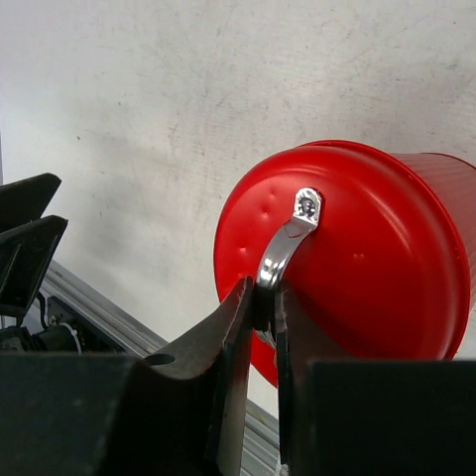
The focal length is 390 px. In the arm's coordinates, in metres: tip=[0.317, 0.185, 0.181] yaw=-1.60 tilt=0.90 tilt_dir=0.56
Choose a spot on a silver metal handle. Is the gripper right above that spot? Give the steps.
Silver metal handle: pixel (292, 238)
Where the gripper would land: (407, 235)
Error right in the image ≈ 0.014 m, ignoring height (the point only appears left of the landing spot because of the viewpoint)
Error up in the image ≈ 0.020 m
Image right, in the arm's axes = (cos(yaw), sin(yaw)) = (cos(-1.60), sin(-1.60)) = (-0.029, -1.000)
Image up, in the arm's axes = (-sin(yaw), cos(yaw)) = (1.000, -0.029)
Move = error right × image right + error up × image up = 0.014 × (-0.029, -1.000) + 0.020 × (1.000, -0.029) = (0.020, -0.015) m
Goal = tip + move = (0.317, 0.185) + (0.020, -0.015) = (0.337, 0.170) m
Length of the move = √(0.020² + (-0.015)²) = 0.025 m
Lined up (within 0.02 m)? 0.025 ≥ 0.02, so no
